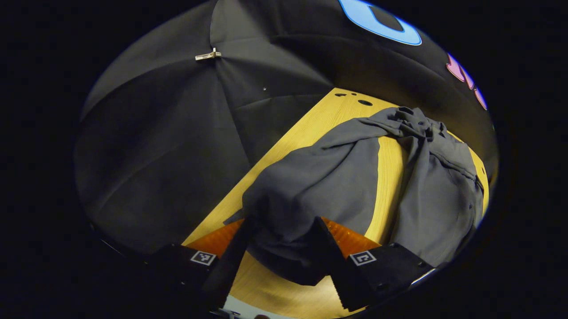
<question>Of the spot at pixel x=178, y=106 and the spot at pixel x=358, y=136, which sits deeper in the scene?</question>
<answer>The spot at pixel x=178, y=106.</answer>
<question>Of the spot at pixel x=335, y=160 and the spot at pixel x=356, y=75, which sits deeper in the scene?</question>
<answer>The spot at pixel x=356, y=75.</answer>
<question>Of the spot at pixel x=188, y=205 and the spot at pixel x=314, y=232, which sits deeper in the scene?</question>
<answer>The spot at pixel x=188, y=205.</answer>
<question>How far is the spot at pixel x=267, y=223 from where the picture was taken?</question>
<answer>15.5 cm.</answer>
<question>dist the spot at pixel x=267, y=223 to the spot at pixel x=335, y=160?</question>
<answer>14.8 cm.</answer>
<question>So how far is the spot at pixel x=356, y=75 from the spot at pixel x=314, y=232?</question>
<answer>61.1 cm.</answer>
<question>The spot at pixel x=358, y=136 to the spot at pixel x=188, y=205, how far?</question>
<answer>70.3 cm.</answer>
